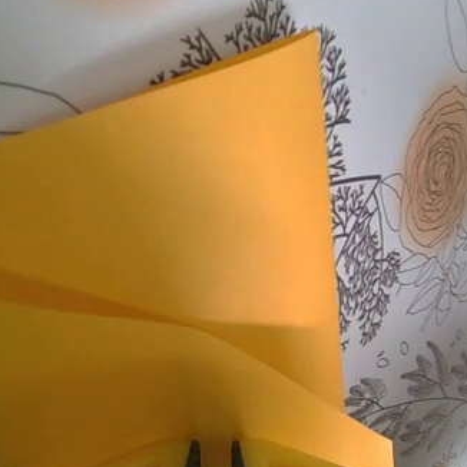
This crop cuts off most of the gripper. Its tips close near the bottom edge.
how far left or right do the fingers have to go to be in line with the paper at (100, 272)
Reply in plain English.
Measured sideways from the fingers, the position of the paper at (100, 272) is 1.6 centimetres to the left.
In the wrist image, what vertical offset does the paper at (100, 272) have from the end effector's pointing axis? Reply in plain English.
To bring the jaws onto the paper at (100, 272) vertically in the wrist view, the gripper should travel 3.8 centimetres up.
